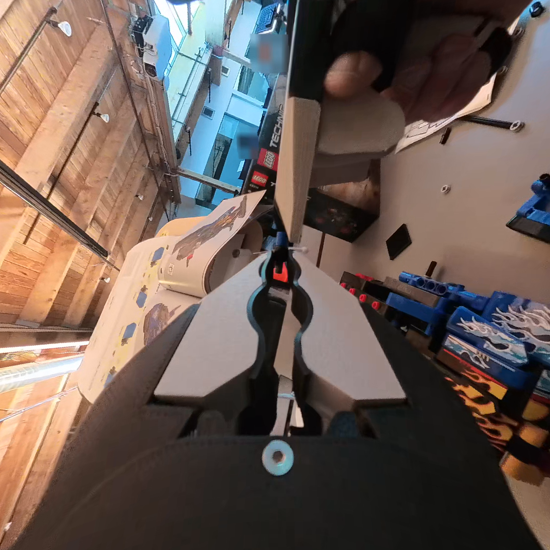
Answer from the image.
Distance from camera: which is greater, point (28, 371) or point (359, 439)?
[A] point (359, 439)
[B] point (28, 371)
B
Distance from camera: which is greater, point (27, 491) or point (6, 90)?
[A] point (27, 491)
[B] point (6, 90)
A
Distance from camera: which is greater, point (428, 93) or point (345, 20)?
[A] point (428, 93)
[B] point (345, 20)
A
